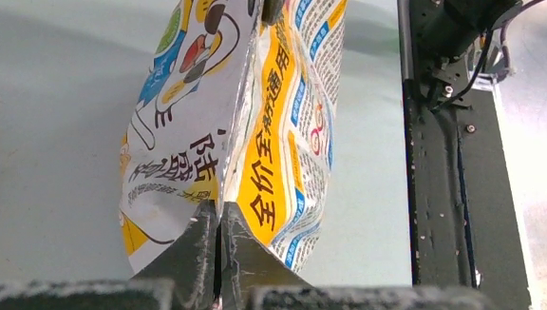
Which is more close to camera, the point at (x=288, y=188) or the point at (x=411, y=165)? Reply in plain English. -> The point at (x=288, y=188).
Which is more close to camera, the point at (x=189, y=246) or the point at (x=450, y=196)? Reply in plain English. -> The point at (x=189, y=246).
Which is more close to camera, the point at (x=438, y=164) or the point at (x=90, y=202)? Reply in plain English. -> The point at (x=90, y=202).
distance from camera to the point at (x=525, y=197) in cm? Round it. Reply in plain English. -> 51 centimetres, roughly.
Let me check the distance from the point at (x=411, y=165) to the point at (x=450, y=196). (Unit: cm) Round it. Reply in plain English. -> About 5 centimetres, straight-line.
